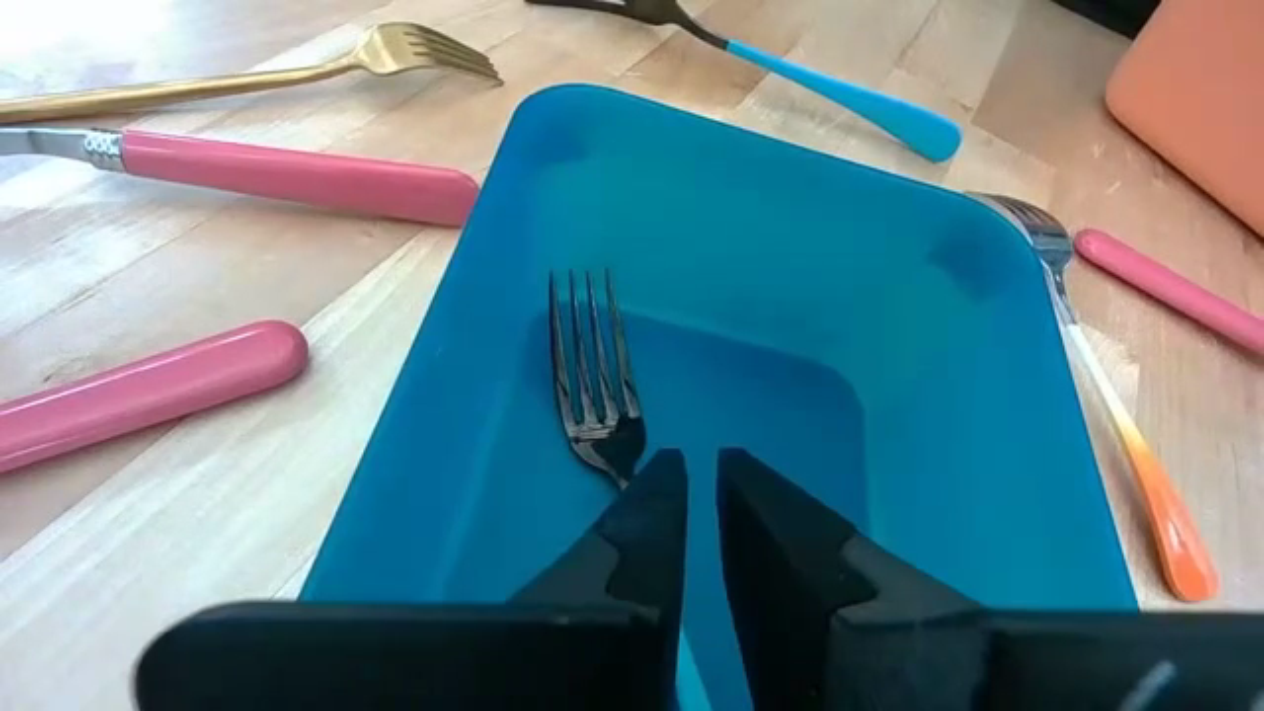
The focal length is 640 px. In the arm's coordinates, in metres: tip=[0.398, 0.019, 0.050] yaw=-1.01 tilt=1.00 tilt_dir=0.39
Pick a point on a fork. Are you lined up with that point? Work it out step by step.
Fork: pixel (603, 417)
Going straight down, the gripper lands at: (622, 578)
Error right in the image ≈ -0.007 m
Error up in the image ≈ 0.041 m
Image right, in the arm's axes = (cos(yaw), sin(yaw)) = (cos(-1.01), sin(-1.01)) = (0.532, -0.847)
Image up, in the arm's axes = (-sin(yaw), cos(yaw)) = (0.847, 0.532)
Move = error right × image right + error up × image up = -0.007 × (0.532, -0.847) + 0.041 × (0.847, 0.532) = (0.031, 0.028) m
Goal = tip + move = (0.398, 0.019) + (0.031, 0.028) = (0.429, 0.047) m
Distance to move = √(0.031² + 0.028²) = 0.042 m
Lined up (within 0.02 m)? 0.042 ≥ 0.02, so no
